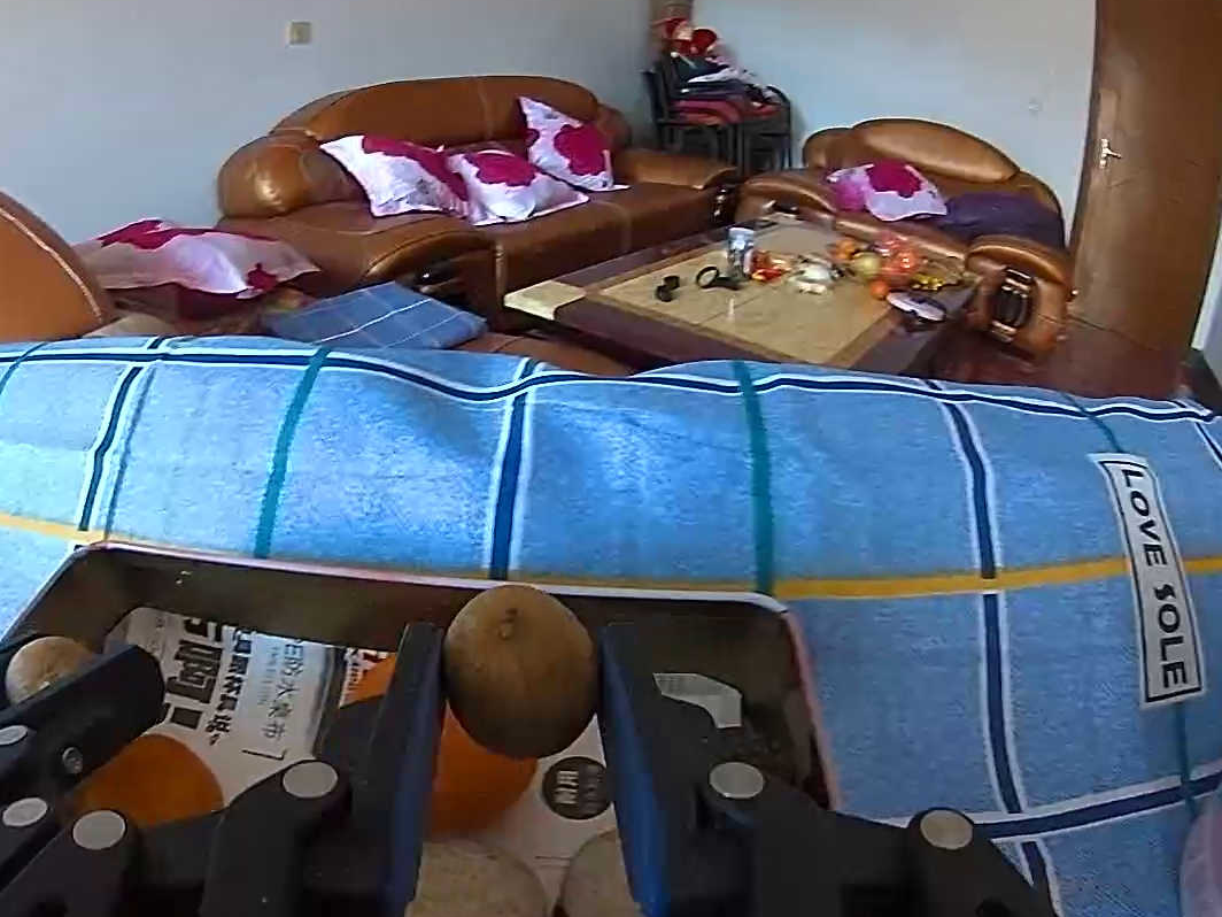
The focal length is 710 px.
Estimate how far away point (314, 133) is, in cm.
219.9
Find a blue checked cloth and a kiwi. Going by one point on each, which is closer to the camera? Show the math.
Blue checked cloth: at (387, 315), depth ≈ 133.0 cm
Kiwi: at (515, 653), depth ≈ 10.8 cm
Compare the depths: 10.8 < 133.0
Closer: kiwi
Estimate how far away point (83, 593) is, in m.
0.179
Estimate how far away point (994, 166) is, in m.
2.610
